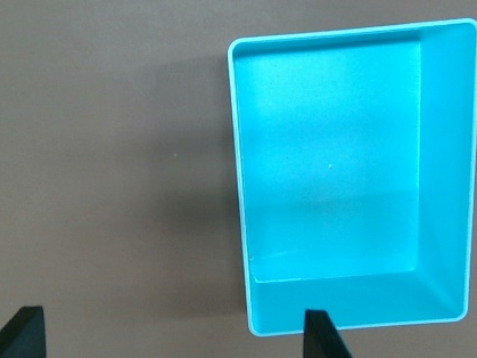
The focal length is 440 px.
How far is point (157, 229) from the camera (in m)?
0.567
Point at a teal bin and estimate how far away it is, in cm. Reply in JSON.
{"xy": [355, 121], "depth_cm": 53.2}
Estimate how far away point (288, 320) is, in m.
0.501
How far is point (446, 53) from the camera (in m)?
0.463
